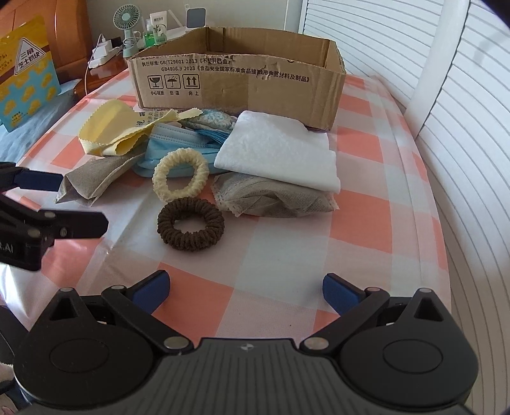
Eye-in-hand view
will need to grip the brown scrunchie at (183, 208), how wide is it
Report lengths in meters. About 0.049 meters
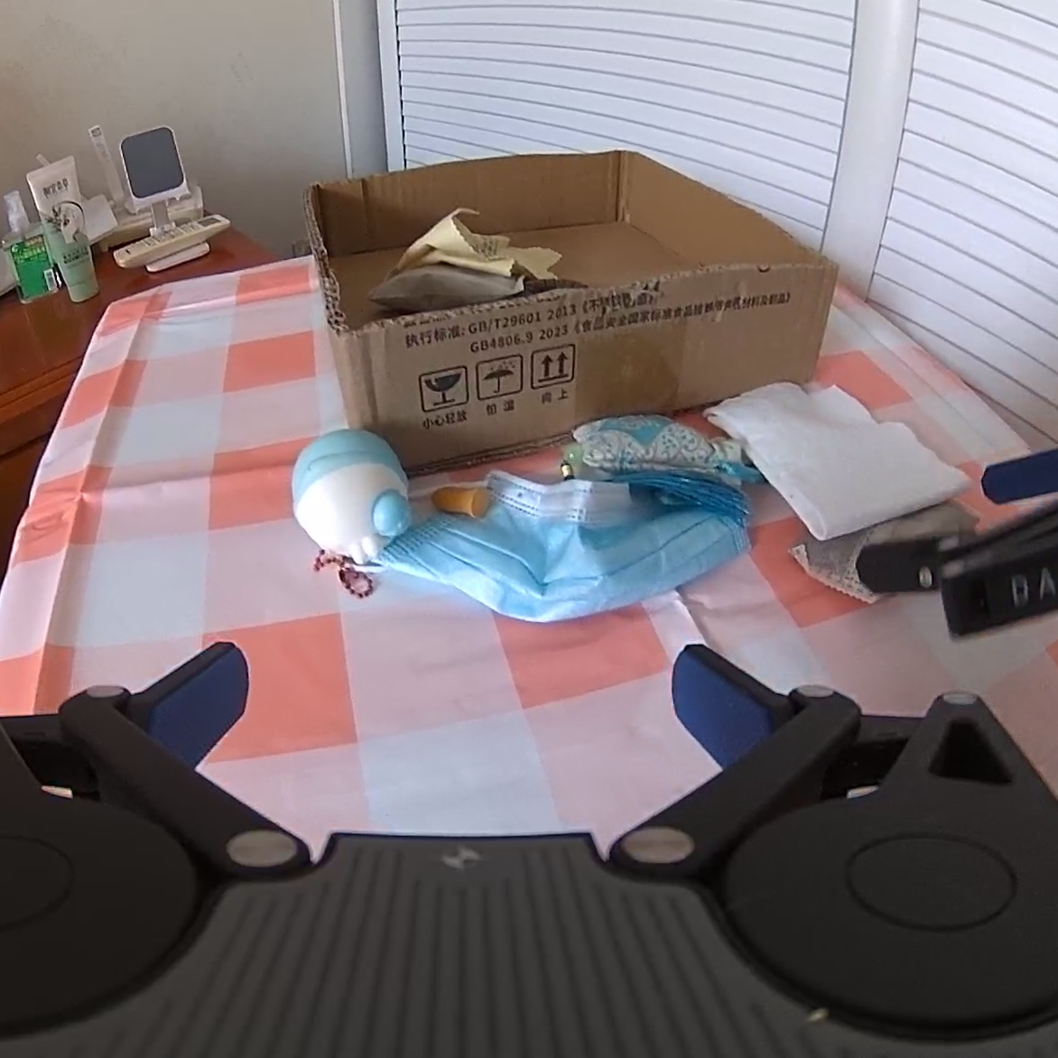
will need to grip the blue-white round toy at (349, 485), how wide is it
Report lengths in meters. About 0.044 meters
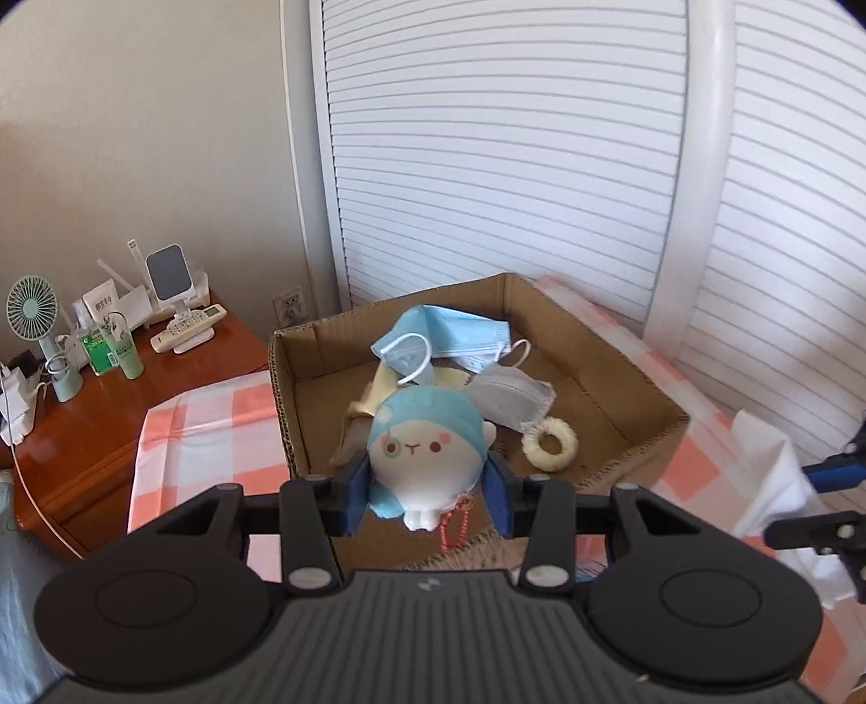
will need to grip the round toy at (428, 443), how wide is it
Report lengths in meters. About 0.040 meters
